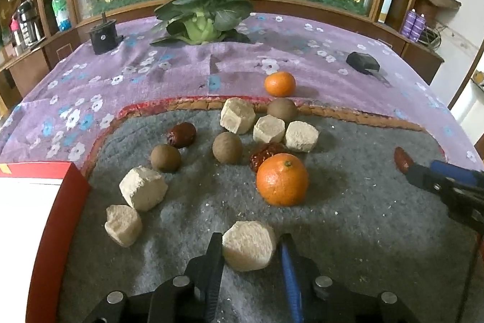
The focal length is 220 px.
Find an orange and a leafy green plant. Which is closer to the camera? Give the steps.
Orange: pixel (282, 181), depth: about 13.0 cm
Leafy green plant: pixel (206, 10), depth: about 25.3 cm
Depths: 13.0 < 25.3
Closer to the camera: orange
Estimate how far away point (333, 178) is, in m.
0.168
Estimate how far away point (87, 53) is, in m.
0.318
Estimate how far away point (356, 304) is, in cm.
6.8
